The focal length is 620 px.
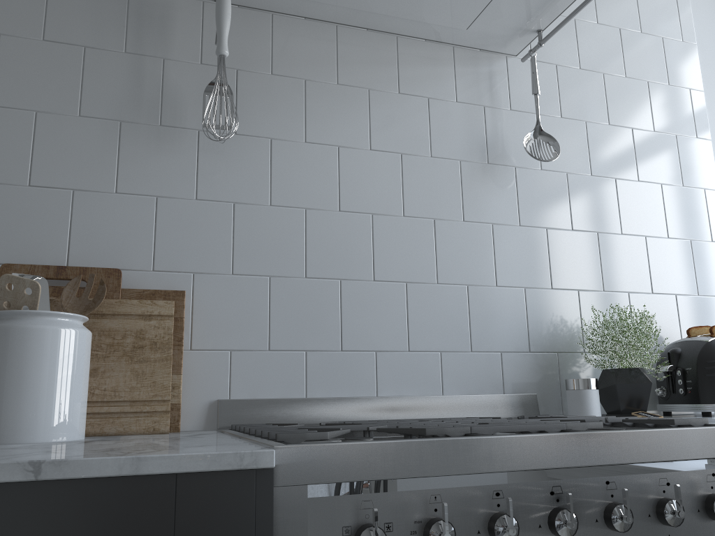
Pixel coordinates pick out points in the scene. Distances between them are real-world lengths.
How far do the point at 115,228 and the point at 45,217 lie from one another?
0.14 metres

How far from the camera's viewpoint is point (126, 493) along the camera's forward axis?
66 cm

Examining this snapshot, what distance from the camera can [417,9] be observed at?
1.53m

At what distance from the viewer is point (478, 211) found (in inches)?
63.5

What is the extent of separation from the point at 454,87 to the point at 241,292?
805mm

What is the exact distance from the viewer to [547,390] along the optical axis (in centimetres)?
157

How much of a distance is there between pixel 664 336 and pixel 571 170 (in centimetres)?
53

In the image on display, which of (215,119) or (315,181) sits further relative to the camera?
(315,181)

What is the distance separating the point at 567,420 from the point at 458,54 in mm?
1046

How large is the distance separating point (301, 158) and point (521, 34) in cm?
70

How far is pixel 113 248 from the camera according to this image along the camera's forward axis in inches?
51.2

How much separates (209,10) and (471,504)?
49.4 inches

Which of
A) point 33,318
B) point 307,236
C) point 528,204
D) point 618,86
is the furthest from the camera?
point 618,86

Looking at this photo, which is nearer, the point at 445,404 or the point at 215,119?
the point at 215,119

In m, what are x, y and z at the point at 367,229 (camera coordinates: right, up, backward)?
(0.02, 0.09, -1.50)

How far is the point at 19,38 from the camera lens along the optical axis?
4.36ft

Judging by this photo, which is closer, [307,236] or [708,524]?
[708,524]

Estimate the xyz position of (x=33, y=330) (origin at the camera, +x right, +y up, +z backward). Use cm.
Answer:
(-51, -10, -98)

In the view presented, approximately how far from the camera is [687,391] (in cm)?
151

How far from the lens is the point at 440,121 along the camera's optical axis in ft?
5.36

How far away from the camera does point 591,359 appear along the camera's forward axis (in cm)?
154

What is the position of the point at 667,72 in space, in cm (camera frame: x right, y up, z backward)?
(97, 61, -195)

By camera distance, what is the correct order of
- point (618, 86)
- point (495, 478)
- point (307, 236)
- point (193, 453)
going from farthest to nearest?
point (618, 86) > point (307, 236) > point (495, 478) > point (193, 453)
